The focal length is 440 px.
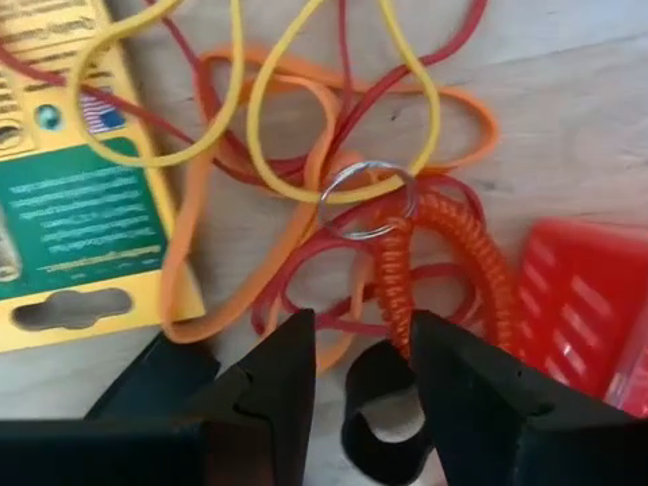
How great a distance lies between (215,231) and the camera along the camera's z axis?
11.9 cm

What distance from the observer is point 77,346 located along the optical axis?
131 millimetres

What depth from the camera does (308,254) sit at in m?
0.118

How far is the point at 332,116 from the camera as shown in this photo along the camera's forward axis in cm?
10.1

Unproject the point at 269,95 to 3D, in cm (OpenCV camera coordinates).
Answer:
(-1.3, -3.5, 10.4)

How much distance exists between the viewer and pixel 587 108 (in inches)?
4.49

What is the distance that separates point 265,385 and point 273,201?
6.0cm

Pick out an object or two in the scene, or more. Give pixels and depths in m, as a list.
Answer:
- yellow packet [18,189]: 0.102 m

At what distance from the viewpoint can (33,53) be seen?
0.296ft

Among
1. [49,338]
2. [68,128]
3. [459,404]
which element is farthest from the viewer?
[49,338]

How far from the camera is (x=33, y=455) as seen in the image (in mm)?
35

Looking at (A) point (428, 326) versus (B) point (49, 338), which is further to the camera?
(B) point (49, 338)

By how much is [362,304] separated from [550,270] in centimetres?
5.1

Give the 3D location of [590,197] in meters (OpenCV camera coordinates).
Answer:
(0.076, -0.013, 0.123)

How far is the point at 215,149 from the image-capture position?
9.9 centimetres

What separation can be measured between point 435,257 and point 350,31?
6.4 centimetres

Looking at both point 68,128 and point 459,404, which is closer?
point 459,404
